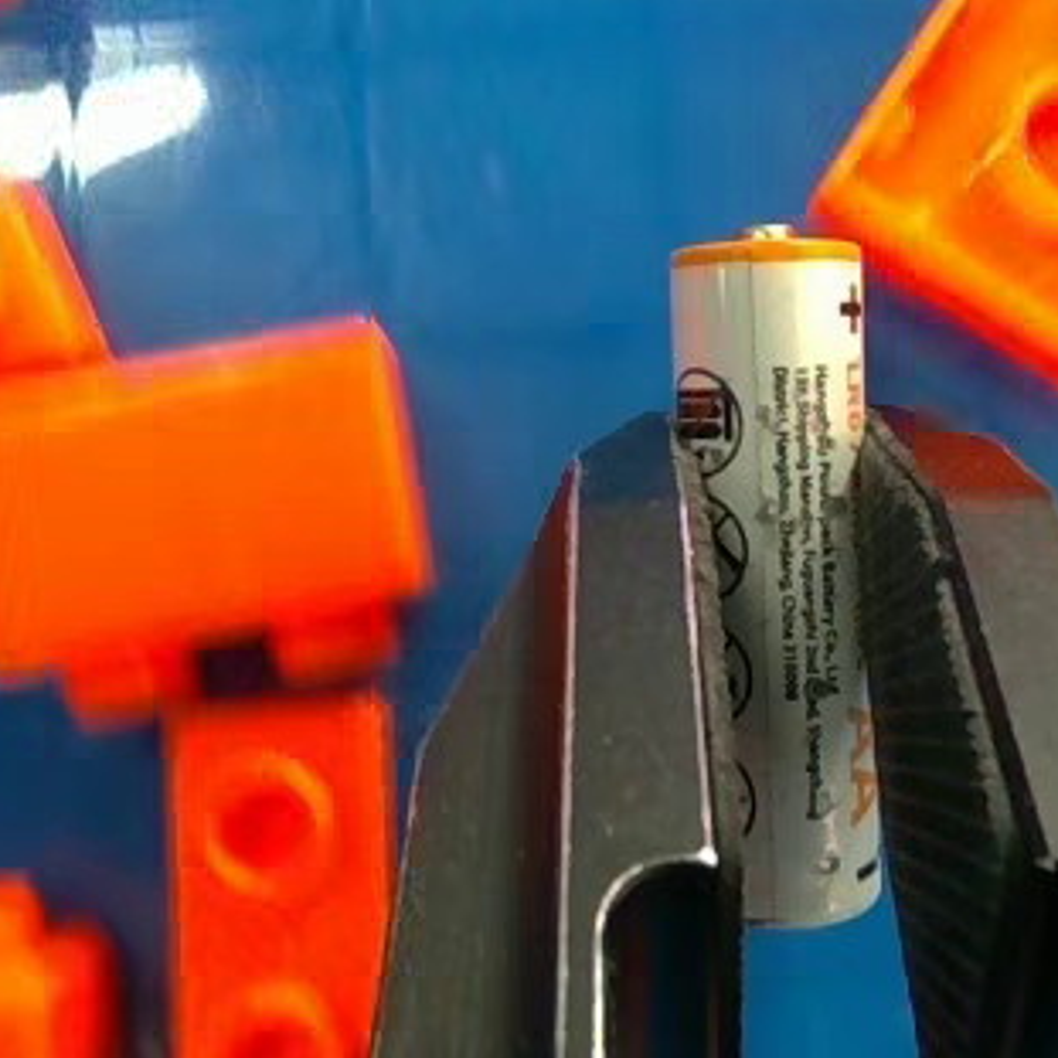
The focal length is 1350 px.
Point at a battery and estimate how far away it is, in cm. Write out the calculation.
Position in the image: (763, 358)
Edges: (764, 229), (788, 923)
Size in pixels = √((788 − 764)² + (923 − 229)²) = 694 px
Actual size ≈ 5.0 cm
Depth = focal length × actual size ÷ size in pixels = 1350 × 5.0 ÷ 694 = 9.7 cm
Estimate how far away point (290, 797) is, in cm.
10.8
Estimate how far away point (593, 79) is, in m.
0.129
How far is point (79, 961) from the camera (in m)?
0.111
